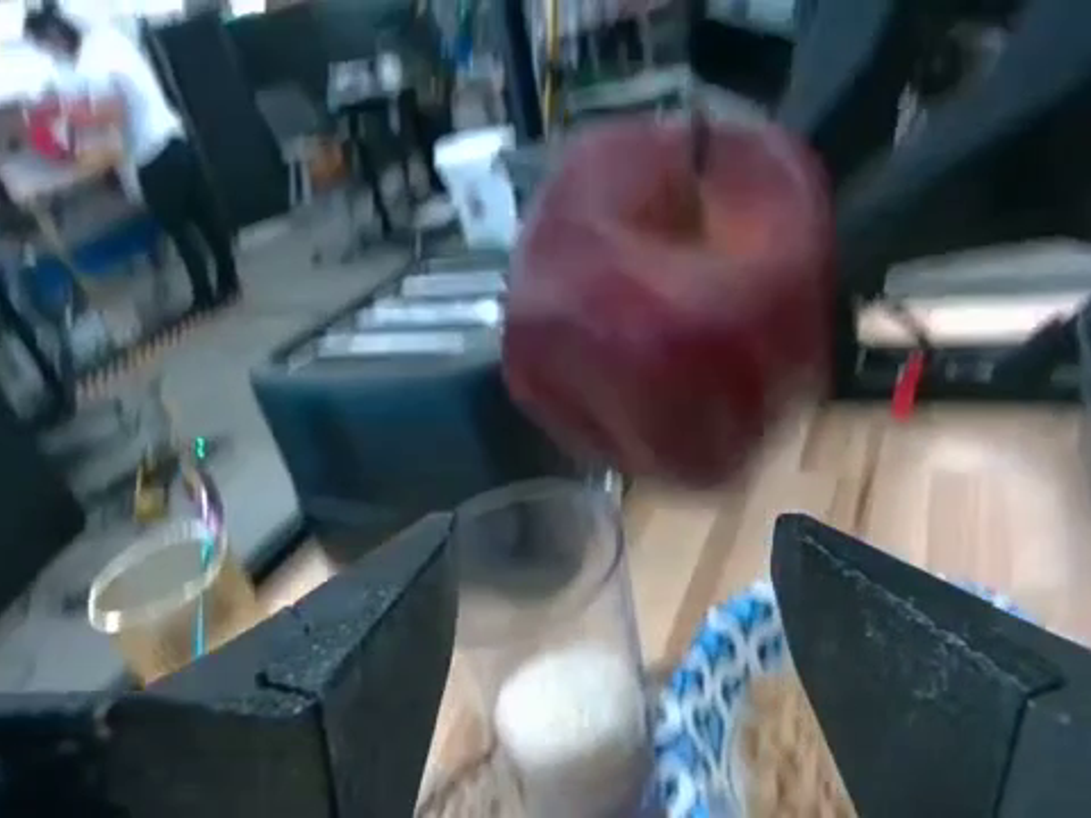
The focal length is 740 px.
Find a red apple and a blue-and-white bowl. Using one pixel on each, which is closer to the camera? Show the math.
Red apple: at (669, 305), depth ≈ 10.5 cm
Blue-and-white bowl: at (739, 646), depth ≈ 35.9 cm
Depths: 10.5 < 35.9
Answer: red apple
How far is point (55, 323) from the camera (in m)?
3.195
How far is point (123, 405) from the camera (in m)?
3.206
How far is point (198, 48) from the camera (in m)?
3.439
